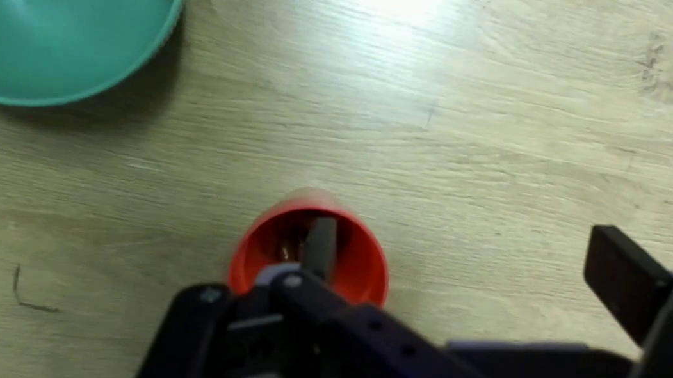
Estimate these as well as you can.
Out of point (264, 307) and the teal-green bowl, which is closer in? Answer 'absent' if you can't see it. Point (264, 307) sits closer.
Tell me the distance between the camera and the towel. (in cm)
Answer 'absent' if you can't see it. absent
